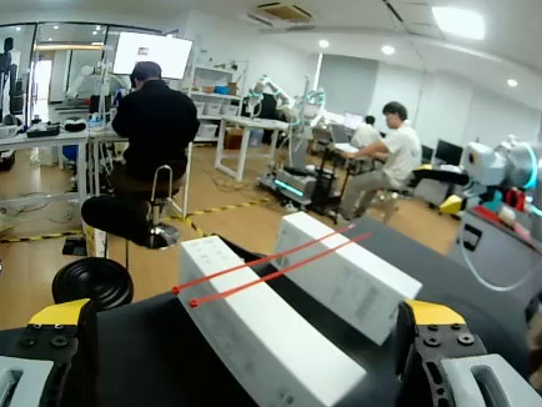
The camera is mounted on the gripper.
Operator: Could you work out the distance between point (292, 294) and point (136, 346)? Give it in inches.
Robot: 11.2
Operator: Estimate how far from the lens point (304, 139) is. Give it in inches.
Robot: 119.0
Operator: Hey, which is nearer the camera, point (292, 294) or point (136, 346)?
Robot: point (136, 346)
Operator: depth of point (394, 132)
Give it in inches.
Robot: 83.6
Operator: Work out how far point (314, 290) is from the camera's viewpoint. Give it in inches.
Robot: 18.3
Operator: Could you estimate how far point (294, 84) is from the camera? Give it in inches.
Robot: 228.8
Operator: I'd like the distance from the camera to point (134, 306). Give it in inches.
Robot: 13.6
